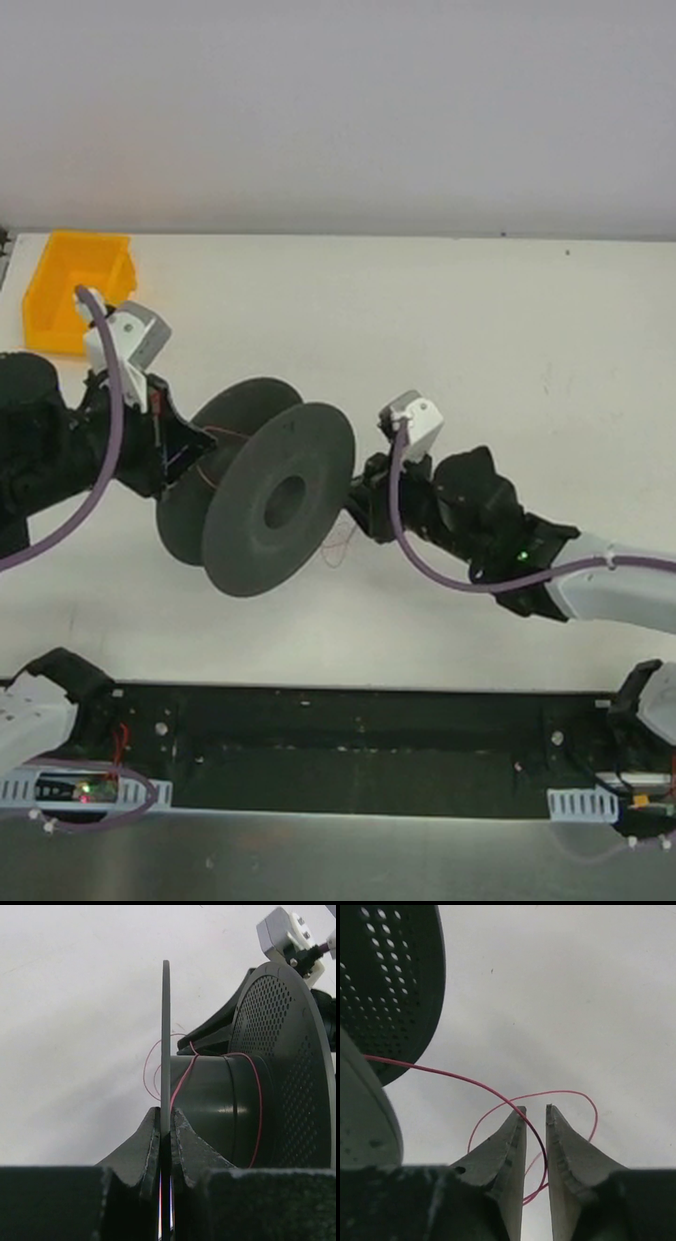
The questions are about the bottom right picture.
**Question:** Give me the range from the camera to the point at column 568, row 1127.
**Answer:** 110 mm.

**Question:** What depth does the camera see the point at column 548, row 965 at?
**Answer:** 351 mm.

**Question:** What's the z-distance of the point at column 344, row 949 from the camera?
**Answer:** 105 mm.

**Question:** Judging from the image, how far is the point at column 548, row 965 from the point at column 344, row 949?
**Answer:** 280 mm.

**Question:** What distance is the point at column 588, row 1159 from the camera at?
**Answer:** 79 mm.

